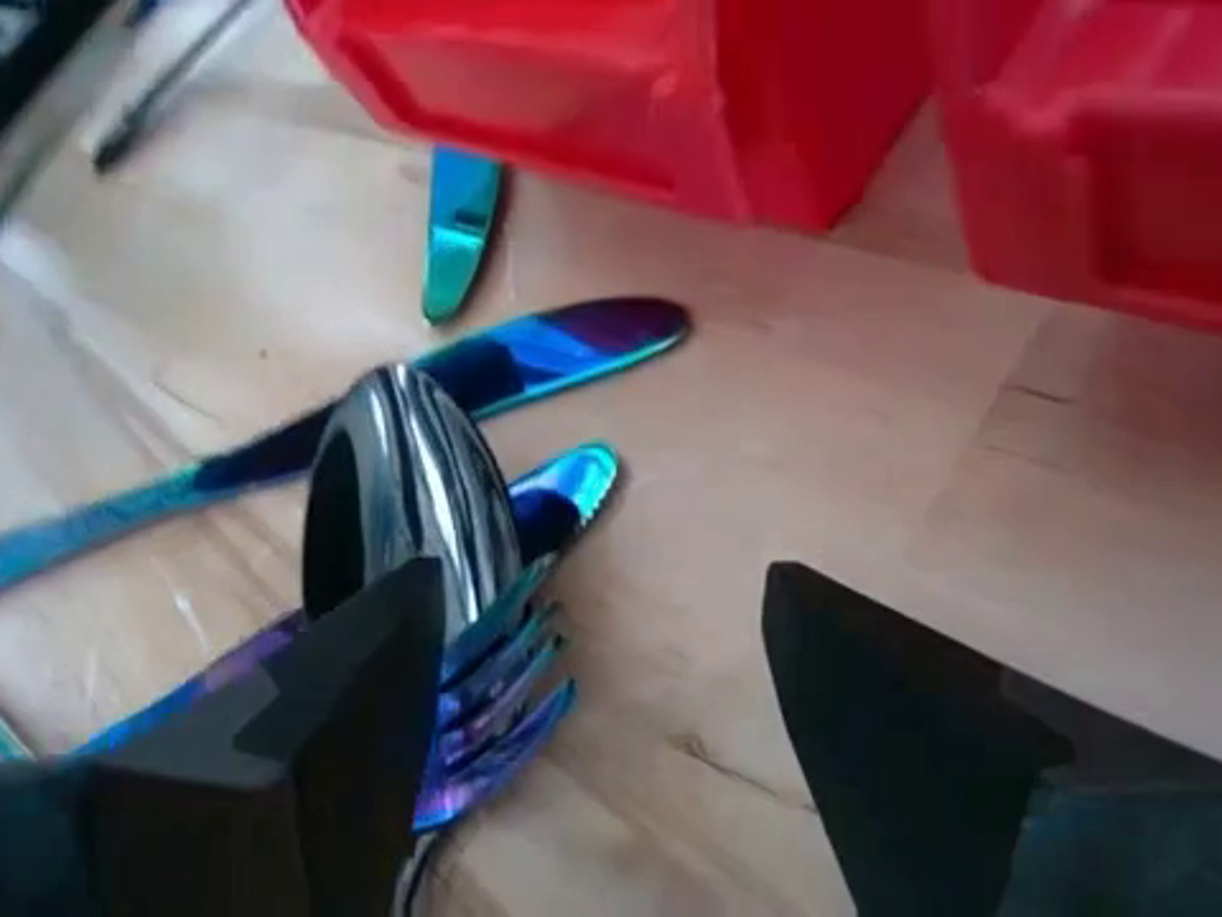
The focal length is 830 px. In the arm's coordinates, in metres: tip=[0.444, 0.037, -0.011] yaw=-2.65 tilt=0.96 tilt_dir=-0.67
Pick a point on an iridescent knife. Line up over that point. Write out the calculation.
Iridescent knife: pixel (568, 345)
Spot straight below the gripper: (649, 617)
Offset right in the picture ≈ -0.012 m
Offset up in the picture ≈ 0.051 m
Picture right, in the arm's axes = (cos(yaw), sin(yaw)) = (cos(-2.65), sin(-2.65)) = (-0.882, -0.472)
Picture up, in the arm's axes = (-sin(yaw), cos(yaw)) = (0.472, -0.882)
Move = offset right * picture right + offset up * picture up = -0.012 * (-0.882, -0.472) + 0.051 * (0.472, -0.882) = (0.035, -0.039) m
Goal = tip + move = (0.444, 0.037) + (0.035, -0.039) = (0.479, -0.002) m
Distance to move = sqrt(0.035^2 + (-0.039)^2) = 0.052 m
Lined up before the move (within 0.02 m)? 0.052 >= 0.02, so no
